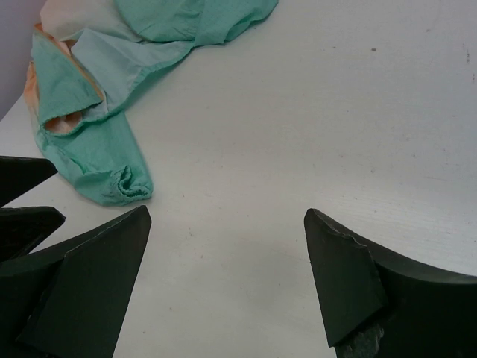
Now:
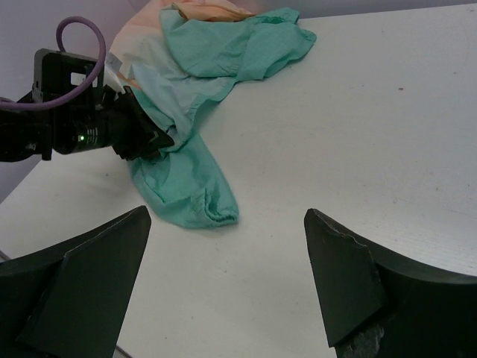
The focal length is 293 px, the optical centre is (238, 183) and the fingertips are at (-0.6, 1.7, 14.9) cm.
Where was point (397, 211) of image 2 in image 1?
[375, 181]
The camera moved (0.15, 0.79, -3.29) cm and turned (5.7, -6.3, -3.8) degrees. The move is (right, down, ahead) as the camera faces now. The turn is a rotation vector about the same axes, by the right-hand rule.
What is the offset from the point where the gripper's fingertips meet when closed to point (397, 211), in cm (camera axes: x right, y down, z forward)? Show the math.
Match in image 1: (375, 181)
Lens distortion: small
Without the rotation = (375, 181) rotated by (-5.7, 6.3, 3.8) degrees = (416, 222)
Disparity in x = 416 - 397 = 19 px
Pixels from centre = 416 - 238 = 178 px
Depth = (focal length · move right - pixels from centre · move ahead) / disparity = (293 · 0.15 - 178 · (-3.29)) / 19 = (43.95 - (-585.62)) / 19 = 629.57 / 19 = 33.1 cm
Right of the camera ≈ 18.1 cm
Down from the camera ≈ 3.2 cm
From the fingertips = (right, down, depth) - fingertips = (18.1, 3.2, 33.1) - (-0.6, 1.7, 14.9) = (18.7, 1.5, 18.2) cm
Between the fingers? no
